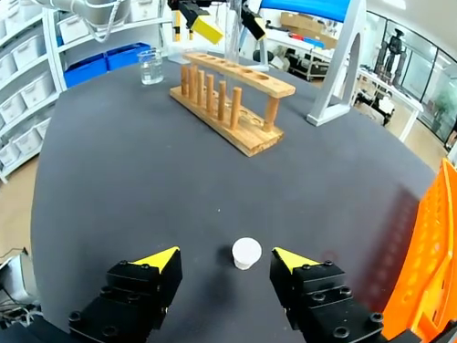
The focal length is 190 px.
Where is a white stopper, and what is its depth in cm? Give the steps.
Location: (246, 250)
Edges: (234, 263), (257, 240)
Span in the image = √((257 − 234)² + (263 − 240)²) = 33 px
True span ≈ 2.4 cm
Depth = focal length × true span / span in the image = 190 × 2.4 / 33 = 13.8 cm
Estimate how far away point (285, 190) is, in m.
0.21
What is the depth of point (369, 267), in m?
0.14
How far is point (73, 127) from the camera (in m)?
0.29
